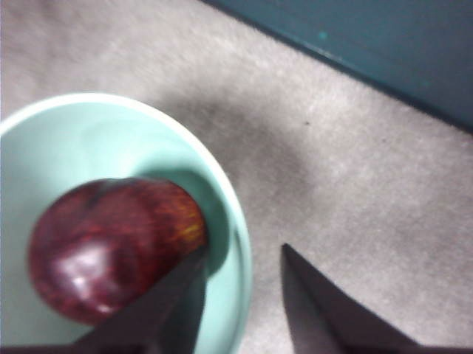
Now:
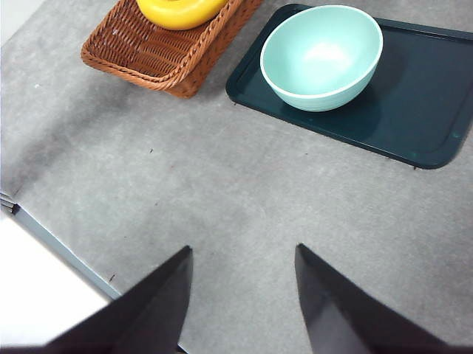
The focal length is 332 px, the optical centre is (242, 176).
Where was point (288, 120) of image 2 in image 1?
[267, 30]
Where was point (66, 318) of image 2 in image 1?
out of view
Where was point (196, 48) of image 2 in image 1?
out of view
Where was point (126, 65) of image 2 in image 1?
out of view
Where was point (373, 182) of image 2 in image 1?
[458, 208]
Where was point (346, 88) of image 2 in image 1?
out of view
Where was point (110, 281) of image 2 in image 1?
out of view
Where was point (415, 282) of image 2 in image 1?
out of view
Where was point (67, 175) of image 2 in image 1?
out of view
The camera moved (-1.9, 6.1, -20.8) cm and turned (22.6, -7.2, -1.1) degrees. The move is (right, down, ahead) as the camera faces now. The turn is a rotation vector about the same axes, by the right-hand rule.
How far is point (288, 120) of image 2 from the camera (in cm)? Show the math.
Match in image 1: (267, 30)
Lens distortion: small
Without the rotation = (267, 30) rotated by (-22.6, 7.2, 1.1) degrees = (308, 169)
Shift in y = 169 - 120 = 49 px
Pixels from centre = 169 - 176 = -7 px
Depth = (focal length * move down - pixels from centre * move ahead) / shift = (332 * 6.1 - (-7) * (-20.8)) / 49 = (2025.2 - 145.6) / 49 = 1879.6 / 49 = 38.4 cm
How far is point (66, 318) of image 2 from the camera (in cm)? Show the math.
Match in image 1: out of view, so can't triangulate
Depth: about 36.1 cm
